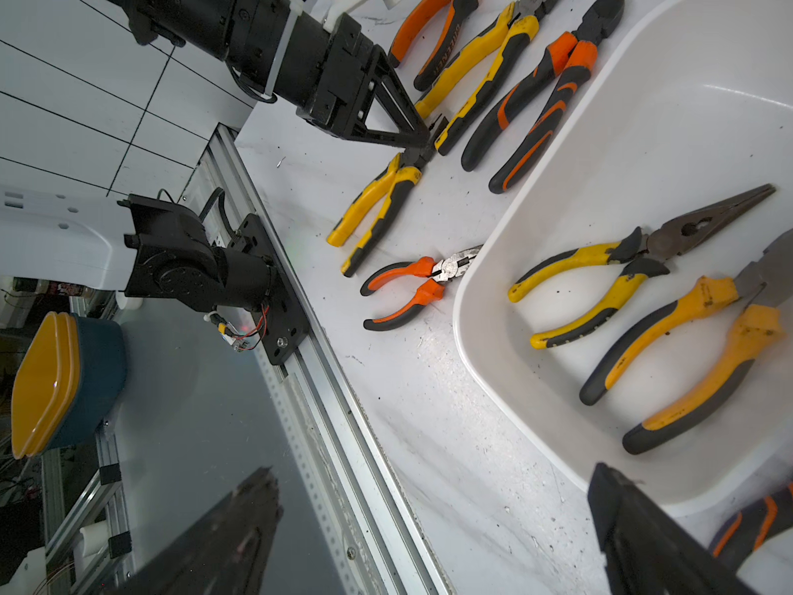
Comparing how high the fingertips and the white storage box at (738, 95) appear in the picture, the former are lower.
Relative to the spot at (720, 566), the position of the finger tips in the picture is higher.
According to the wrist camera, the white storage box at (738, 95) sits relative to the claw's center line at 4.0 inches up.
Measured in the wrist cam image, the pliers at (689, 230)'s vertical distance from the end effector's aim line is 1.1 inches up.
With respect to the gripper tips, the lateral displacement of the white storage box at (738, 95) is 7.6 inches right.
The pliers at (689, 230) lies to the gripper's right.
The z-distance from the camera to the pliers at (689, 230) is 8.3 inches.
